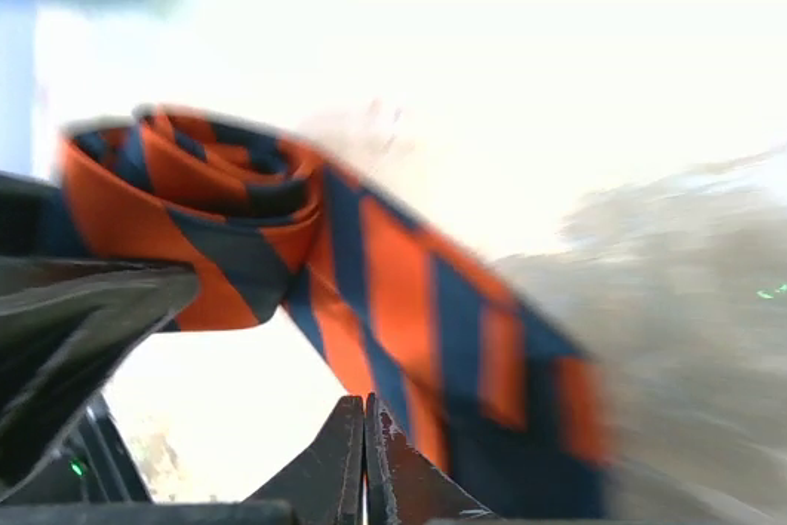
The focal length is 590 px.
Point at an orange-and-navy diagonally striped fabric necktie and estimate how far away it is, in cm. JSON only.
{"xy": [277, 226], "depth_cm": 16.6}
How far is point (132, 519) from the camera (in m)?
0.033
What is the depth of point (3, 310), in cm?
11.8
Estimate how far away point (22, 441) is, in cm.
14.7
